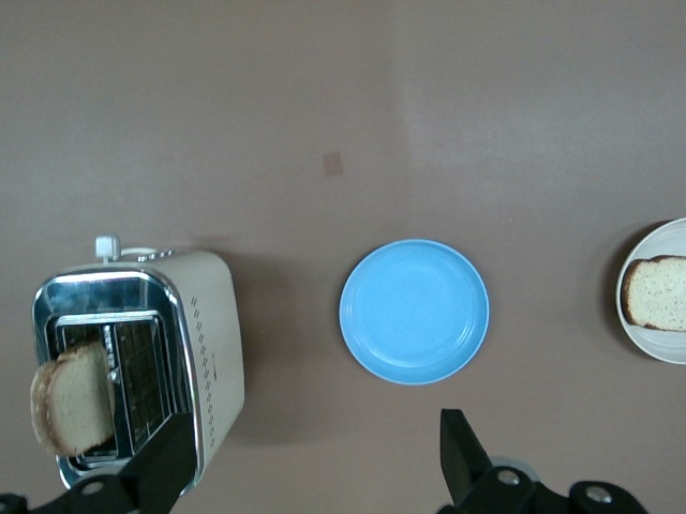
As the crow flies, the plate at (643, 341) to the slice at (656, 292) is 2.7in.
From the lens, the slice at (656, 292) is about 21.4in away.
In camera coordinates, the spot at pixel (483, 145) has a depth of 21.6in.
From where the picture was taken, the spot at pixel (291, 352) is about 23.2in away.
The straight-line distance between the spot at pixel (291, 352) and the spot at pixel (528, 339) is 13.2in.
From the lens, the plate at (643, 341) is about 22.0in away.
